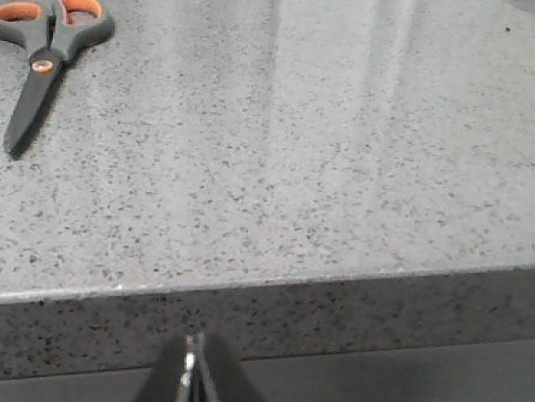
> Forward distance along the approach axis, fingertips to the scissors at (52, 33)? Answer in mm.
290 millimeters in the pointing direction.
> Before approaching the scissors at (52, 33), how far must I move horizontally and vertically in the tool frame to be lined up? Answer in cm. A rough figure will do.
It's 9 centimeters to the left and 5 centimeters up.
